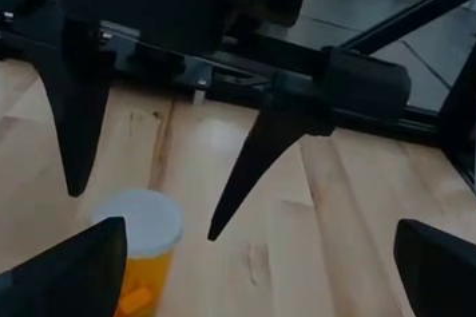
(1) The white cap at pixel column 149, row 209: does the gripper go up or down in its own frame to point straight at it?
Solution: down
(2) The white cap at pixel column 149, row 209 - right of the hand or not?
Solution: no
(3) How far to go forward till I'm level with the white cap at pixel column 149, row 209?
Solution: 0.105 m
